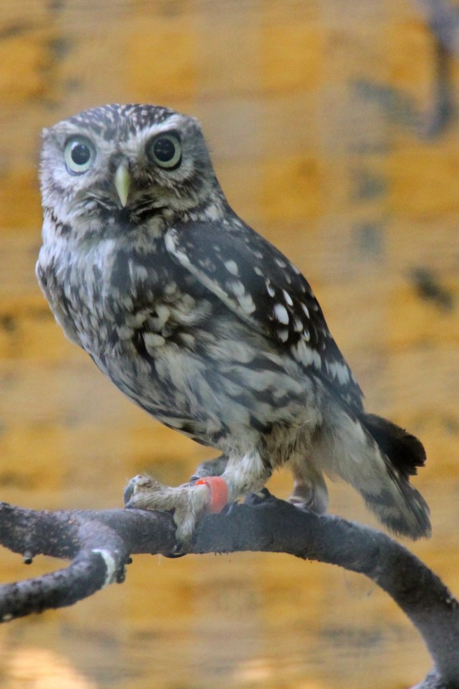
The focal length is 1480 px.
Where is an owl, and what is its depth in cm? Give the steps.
Location: (205, 321)
Edge pixels: (54, 129), (405, 535)
Size in pixels = √((405 - 54)² + (535 - 129)²) = 537 px
Actual size ≈ 21.3 cm
Depth = focal length × actual size / size in pixels = 1480 × 21.3 / 537 = 58.7 cm
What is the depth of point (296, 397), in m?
0.60
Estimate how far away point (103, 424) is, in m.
0.78
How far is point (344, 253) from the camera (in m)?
0.77
